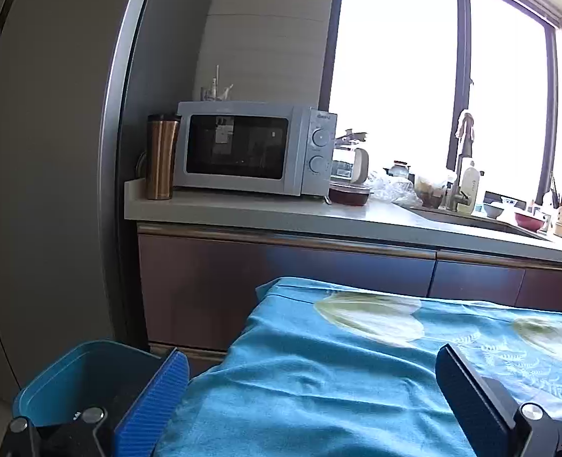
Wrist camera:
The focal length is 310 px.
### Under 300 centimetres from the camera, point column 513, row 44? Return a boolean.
true

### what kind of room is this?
It's a kitchen with a long counter under a window.

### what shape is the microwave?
rectangular box

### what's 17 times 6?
17 times 6 is 102.

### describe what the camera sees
A silver microwave, a copper-colored tumbler and a glass kettle sit on a counter beneath bright windows, with a blue patterned cloth and a teal bin in front and gripper fingers at the bottom edges.

